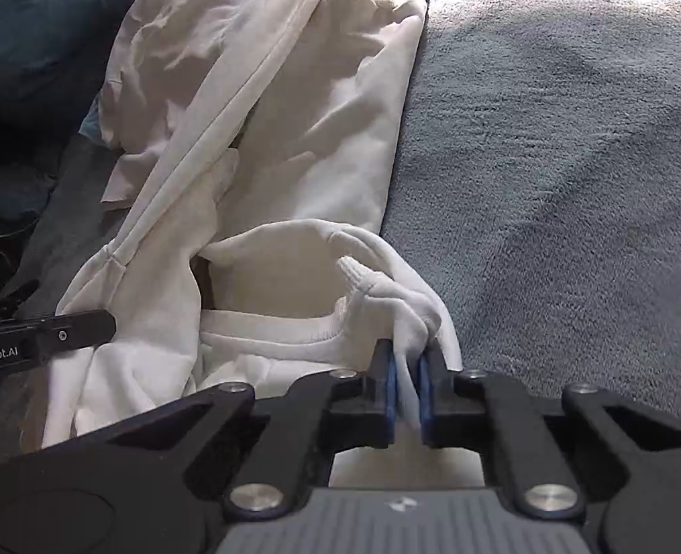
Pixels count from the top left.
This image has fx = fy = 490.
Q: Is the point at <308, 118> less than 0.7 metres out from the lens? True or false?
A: True.
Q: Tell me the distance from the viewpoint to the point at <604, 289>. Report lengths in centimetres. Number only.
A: 19.2
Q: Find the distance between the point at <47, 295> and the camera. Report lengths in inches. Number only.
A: 19.6
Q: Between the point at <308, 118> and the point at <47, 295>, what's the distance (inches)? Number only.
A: 15.4
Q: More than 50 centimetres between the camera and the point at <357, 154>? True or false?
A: False.
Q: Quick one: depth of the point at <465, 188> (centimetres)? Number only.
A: 25.0
